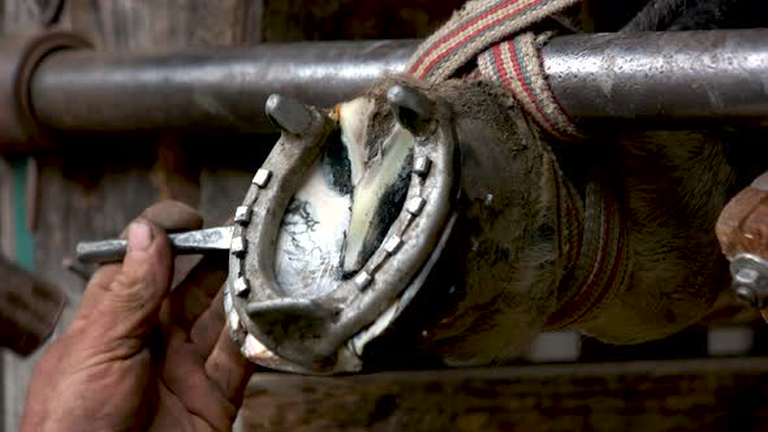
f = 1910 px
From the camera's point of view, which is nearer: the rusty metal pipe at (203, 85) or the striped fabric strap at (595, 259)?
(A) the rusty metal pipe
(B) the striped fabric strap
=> B
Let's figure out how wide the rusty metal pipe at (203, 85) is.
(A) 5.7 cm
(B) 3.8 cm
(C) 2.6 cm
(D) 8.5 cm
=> A
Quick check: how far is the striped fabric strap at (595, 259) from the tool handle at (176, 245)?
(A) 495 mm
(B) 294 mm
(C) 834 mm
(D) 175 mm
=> B
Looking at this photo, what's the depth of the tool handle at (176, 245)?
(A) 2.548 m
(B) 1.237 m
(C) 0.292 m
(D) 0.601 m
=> B
